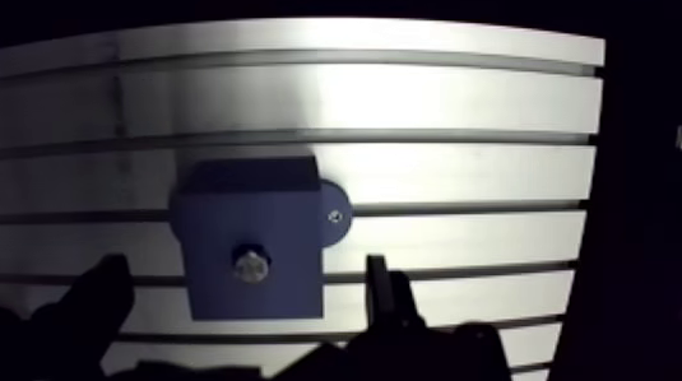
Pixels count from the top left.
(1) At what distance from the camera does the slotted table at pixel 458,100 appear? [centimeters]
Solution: 30.4 centimeters
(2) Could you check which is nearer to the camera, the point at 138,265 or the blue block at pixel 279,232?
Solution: the blue block at pixel 279,232
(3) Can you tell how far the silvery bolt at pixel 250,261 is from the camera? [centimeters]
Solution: 24.0 centimeters
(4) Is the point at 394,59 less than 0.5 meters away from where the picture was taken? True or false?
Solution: true
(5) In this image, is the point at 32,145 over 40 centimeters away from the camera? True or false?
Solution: false
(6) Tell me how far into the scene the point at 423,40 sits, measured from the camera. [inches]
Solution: 11.4 inches
